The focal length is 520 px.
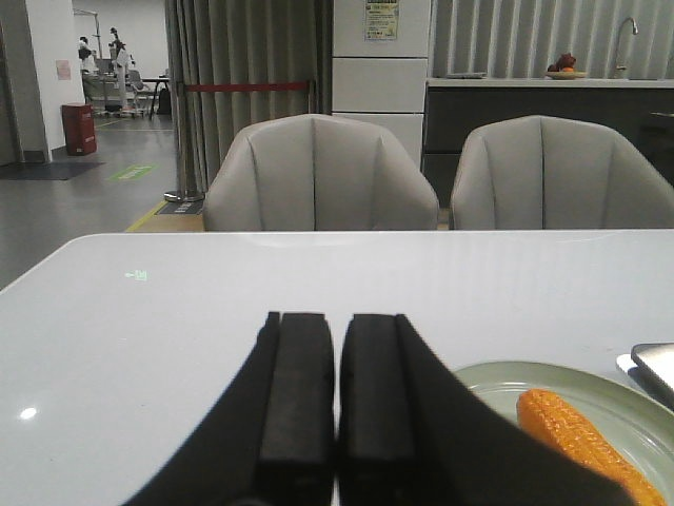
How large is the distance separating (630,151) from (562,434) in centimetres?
98.9

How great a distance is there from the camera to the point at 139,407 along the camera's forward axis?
17.03 inches

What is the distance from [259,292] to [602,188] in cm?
87.0

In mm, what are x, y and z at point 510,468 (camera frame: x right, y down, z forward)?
(22, 30, 66)

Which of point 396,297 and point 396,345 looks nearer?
point 396,345

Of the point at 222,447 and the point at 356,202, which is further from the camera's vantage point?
the point at 356,202

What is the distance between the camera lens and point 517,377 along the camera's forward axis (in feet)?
1.449

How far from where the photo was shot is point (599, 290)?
2.160 feet

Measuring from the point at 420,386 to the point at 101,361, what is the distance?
1.601 ft

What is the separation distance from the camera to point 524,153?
118.8 cm

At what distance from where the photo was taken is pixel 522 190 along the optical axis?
3.885 ft

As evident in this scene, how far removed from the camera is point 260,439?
0.075 meters

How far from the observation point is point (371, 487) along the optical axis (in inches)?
3.08

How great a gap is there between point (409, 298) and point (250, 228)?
52.4 centimetres

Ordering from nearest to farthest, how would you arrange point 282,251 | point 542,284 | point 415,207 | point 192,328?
point 192,328 < point 542,284 < point 282,251 < point 415,207

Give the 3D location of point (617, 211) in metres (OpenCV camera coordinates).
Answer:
(0.609, -0.040, 1.134)

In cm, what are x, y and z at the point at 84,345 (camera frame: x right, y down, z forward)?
(-25.7, 11.7, 52.8)

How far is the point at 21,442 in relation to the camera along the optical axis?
0.393 metres

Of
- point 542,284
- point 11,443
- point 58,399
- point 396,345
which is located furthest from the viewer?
point 542,284

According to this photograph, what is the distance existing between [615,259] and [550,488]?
795 mm

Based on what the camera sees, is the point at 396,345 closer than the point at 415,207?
Yes

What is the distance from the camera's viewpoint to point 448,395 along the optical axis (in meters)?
0.083

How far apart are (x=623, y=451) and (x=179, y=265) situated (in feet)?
1.873
